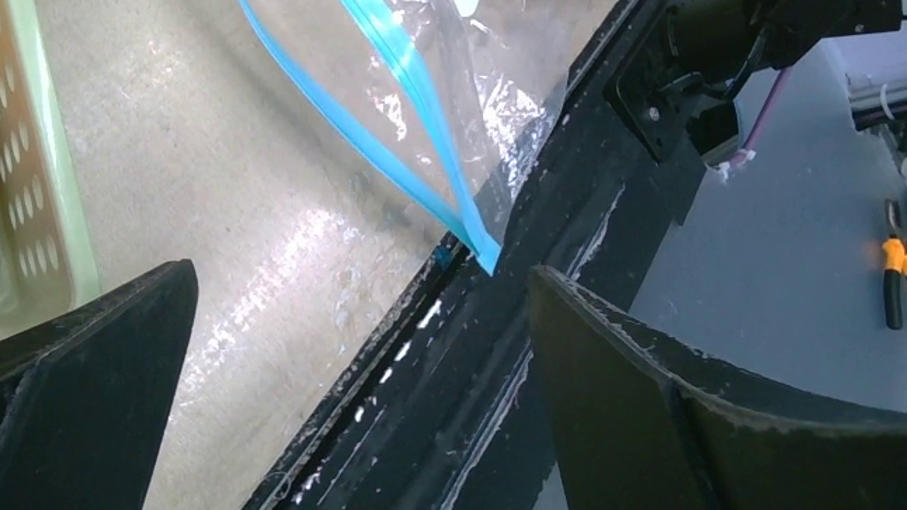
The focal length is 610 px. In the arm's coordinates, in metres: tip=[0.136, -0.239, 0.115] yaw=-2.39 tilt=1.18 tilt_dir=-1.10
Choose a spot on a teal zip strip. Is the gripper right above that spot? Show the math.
Teal zip strip: pixel (375, 18)
Going straight down, the gripper lands at: (214, 296)
Offset right in the image ≈ 0.031 m
Offset up in the image ≈ 0.099 m
Image right, in the arm's axes = (cos(yaw), sin(yaw)) = (cos(-2.39), sin(-2.39)) = (-0.731, -0.683)
Image up, in the arm's axes = (-sin(yaw), cos(yaw)) = (0.683, -0.731)
Move = offset right × image right + offset up × image up = 0.031 × (-0.731, -0.683) + 0.099 × (0.683, -0.731) = (0.045, -0.094) m
Goal = tip + move = (0.136, -0.239) + (0.045, -0.094) = (0.181, -0.333) m
Distance to move = √(0.045² + (-0.094)²) = 0.104 m
Lined up (within 0.02 m)? 0.104 ≥ 0.02, so no
